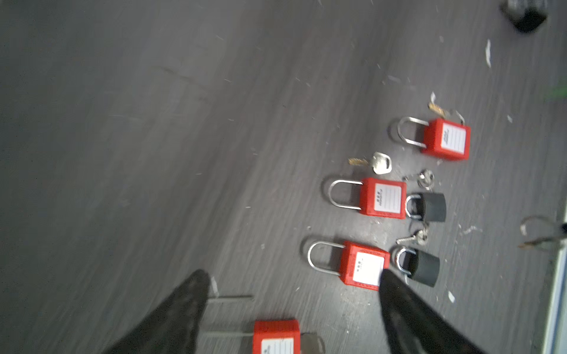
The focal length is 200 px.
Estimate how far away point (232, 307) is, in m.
0.204
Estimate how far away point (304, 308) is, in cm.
21.3
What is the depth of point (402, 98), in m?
0.254
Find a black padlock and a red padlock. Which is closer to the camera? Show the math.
Black padlock: pixel (430, 202), depth ≈ 23.0 cm
Red padlock: pixel (365, 261), depth ≈ 20.6 cm
Depths: 20.6 < 23.0
Closer: red padlock
